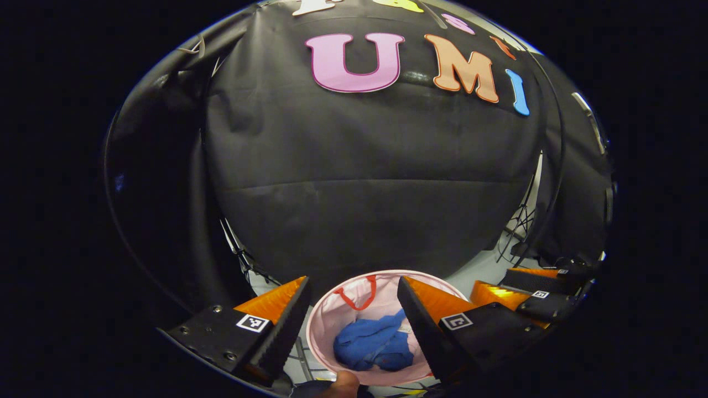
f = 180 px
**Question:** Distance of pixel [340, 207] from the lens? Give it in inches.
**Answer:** 19.9 in

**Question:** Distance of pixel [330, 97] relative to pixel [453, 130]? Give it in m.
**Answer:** 0.384 m

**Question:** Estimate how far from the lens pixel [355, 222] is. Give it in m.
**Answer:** 0.525 m

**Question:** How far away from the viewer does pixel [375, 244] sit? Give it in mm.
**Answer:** 560 mm

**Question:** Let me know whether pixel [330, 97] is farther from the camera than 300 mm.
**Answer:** yes

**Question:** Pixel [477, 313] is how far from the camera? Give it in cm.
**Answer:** 5.6 cm

